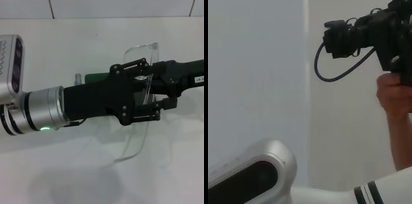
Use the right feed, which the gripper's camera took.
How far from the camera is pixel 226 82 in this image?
0.77 metres

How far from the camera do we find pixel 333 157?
1.54 meters

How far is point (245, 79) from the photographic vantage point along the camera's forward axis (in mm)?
768

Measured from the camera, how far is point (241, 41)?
0.78 m

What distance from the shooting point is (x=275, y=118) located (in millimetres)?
758

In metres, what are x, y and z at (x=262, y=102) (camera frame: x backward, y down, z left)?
(-0.762, 0.000, 0.065)

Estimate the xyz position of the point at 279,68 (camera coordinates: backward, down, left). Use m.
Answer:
(-0.774, -0.046, 0.042)

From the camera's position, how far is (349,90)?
5.200 ft

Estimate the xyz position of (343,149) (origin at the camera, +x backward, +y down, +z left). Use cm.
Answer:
(-155.1, 13.2, -9.3)

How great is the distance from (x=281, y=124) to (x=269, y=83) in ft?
0.20

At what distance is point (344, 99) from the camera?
1580 mm

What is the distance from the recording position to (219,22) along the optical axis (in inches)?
30.86

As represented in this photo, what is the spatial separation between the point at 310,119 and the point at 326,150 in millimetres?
782

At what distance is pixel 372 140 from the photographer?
5.129 ft
